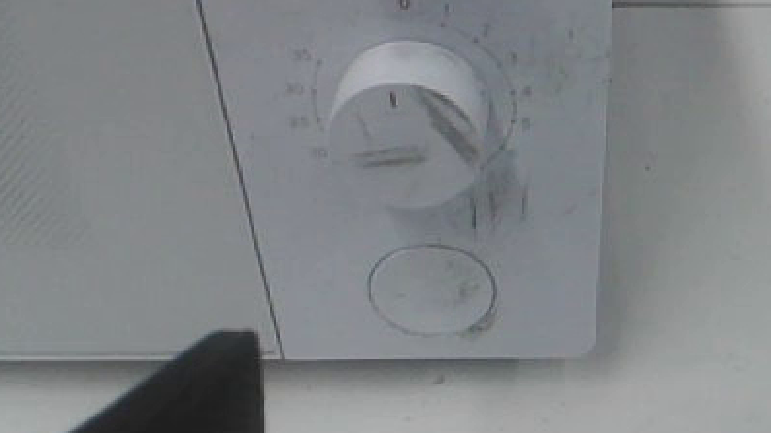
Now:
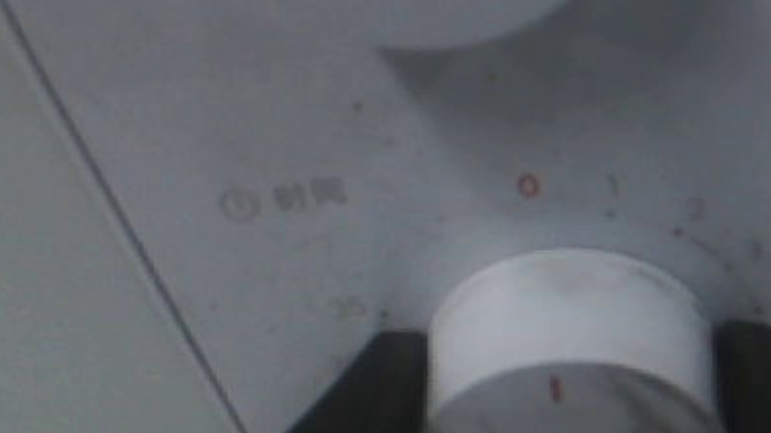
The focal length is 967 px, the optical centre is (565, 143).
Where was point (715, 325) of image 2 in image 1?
[487, 92]
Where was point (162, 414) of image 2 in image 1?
[180, 94]
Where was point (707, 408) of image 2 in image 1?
[469, 115]
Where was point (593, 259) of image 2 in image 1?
[427, 41]
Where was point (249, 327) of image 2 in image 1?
[242, 49]
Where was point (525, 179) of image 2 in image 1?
out of view
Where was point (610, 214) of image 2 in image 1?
[440, 20]
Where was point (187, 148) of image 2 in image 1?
out of view
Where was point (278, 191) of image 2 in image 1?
out of view
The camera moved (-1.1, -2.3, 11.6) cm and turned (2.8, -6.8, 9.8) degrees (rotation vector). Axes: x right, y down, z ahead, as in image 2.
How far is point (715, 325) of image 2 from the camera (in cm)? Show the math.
In image 1: (487, 92)
Lens distortion: small
With the camera's turn undone = (487, 92) rotated by (-2.8, 6.8, -9.8) degrees = (598, 143)
Disparity in y = 143 - 325 = -182 px
Pixels from centre = 143 - 143 = 0 px
Depth = (focal length * move down - pixels from centre * move ahead) / disparity = (967 * (-2.3) - 0 * 11.6) / (-182) = (-2224.1 - 0) / (-182) = -2224.1 / (-182) = 12.2 cm
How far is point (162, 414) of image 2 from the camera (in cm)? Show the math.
In image 1: (180, 94)
Lens distortion: small
With the camera's turn undone = (180, 94) rotated by (-2.8, 6.8, -9.8) degrees = (308, 196)
Disparity in y = 196 - 414 = -218 px
Pixels from centre = 196 - 143 = 53 px
Depth = (focal length * move down - pixels from centre * move ahead) / disparity = (967 * (-2.3) - 53 * 11.6) / (-218) = (-2224.1 - 614.8) / (-218) = -2838.9 / (-218) = 13.0 cm
